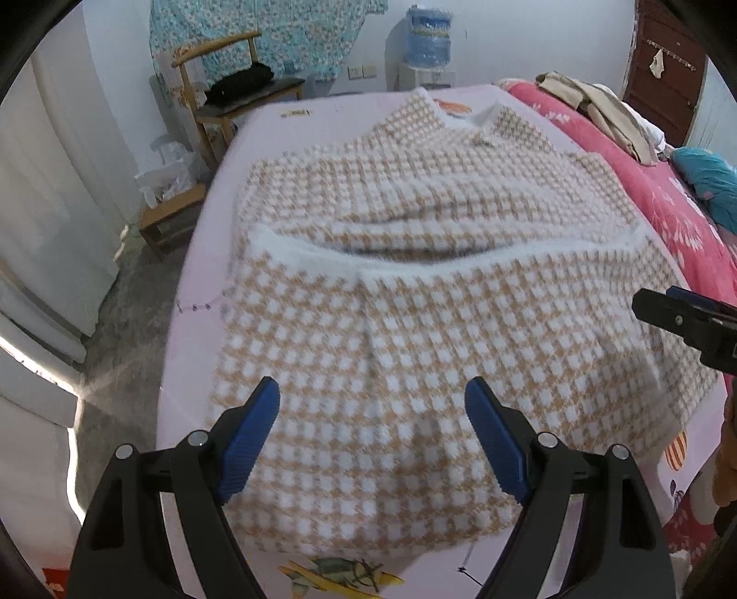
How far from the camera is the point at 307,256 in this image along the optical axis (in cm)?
18.2

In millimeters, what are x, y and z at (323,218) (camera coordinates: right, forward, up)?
(-32, 198, 67)

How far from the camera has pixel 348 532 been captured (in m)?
0.10

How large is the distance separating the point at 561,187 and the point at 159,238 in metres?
1.20

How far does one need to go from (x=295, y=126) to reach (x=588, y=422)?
495 millimetres

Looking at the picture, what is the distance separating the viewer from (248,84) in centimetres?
77.3

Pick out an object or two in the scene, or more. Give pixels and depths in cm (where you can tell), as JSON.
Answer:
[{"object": "wooden chair", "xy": [218, 46]}, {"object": "concrete floor", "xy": [134, 300], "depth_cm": 81.9}, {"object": "water jug", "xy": [428, 34]}, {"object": "glossy pale pink sheet", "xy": [198, 295], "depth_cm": 20.7}, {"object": "sweater", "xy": [433, 295], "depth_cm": 17.2}]

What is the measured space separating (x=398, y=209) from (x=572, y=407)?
173 mm

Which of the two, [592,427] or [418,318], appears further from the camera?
[418,318]

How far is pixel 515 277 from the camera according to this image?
16.1 centimetres

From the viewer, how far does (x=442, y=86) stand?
46.47 inches

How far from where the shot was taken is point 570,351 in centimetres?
13.1

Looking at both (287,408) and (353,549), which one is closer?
(353,549)

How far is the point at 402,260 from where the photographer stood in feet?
0.59

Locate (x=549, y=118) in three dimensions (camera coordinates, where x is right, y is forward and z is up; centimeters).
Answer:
(36.6, 38.7, 38.6)

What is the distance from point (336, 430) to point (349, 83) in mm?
1807

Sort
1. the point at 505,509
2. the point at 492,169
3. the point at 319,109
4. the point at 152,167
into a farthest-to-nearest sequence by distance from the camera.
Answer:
the point at 152,167
the point at 319,109
the point at 492,169
the point at 505,509

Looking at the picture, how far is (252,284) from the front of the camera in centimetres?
17.7
